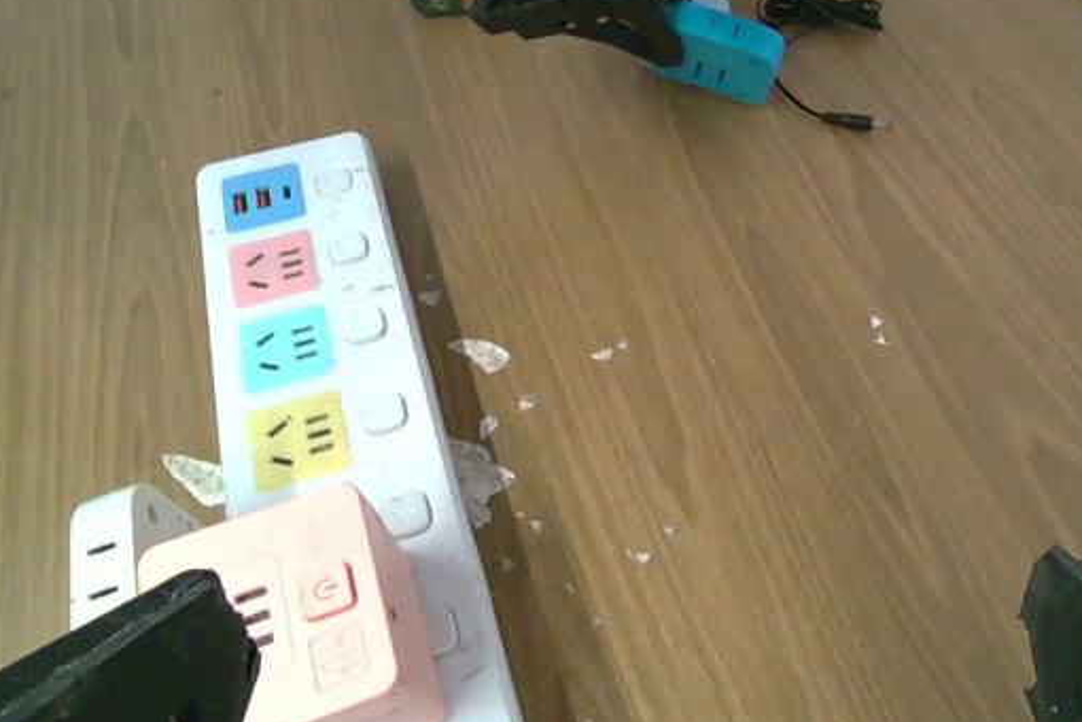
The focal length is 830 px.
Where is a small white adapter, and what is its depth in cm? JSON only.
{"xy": [111, 540], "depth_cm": 22.1}
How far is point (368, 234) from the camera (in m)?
0.355
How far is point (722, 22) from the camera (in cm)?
40.5
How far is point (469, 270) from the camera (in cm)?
38.5
